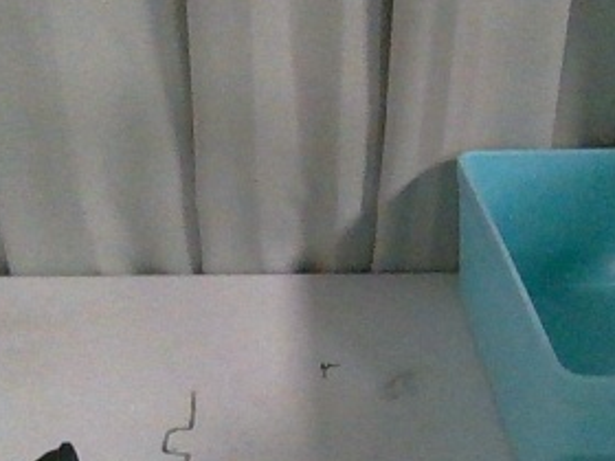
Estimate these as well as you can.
How far does the camera sit from the spot at <137, 141> (cm)?
Answer: 57.3
How far off is the spot at <91, 308> from whoever took this picture (cm)?
Answer: 59.7
Depth to the spot at <159, 53>, please. Give it in cm.
Answer: 54.3
What's the distance from my viewpoint to the spot at <291, 69> (cm)?
Answer: 54.3
How far off is the spot at <104, 343> from whoever took this picture (cm)?
Answer: 56.2
Depth of the spot at <146, 240> from the viewer (cm)?
Answer: 61.7
30 centimeters: is the spot at <102, 369> farther than that from the camera?
Answer: yep
